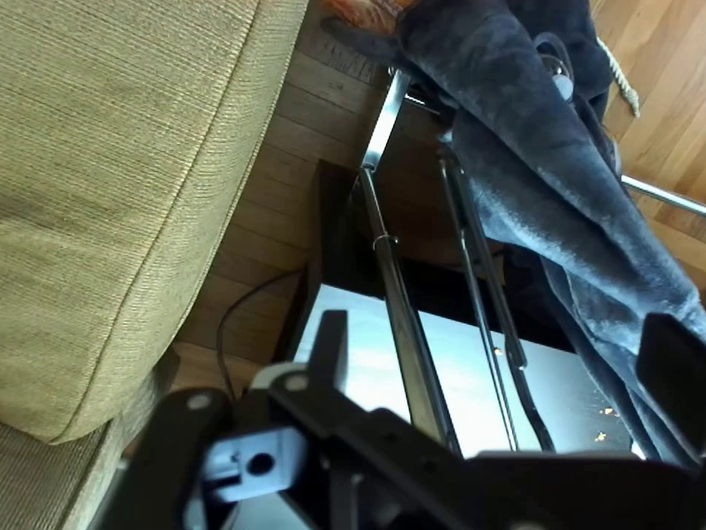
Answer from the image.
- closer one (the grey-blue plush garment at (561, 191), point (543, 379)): The grey-blue plush garment at (561, 191)
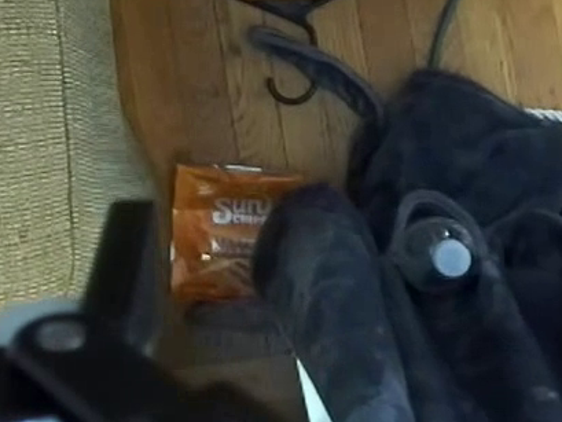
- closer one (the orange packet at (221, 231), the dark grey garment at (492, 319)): The dark grey garment
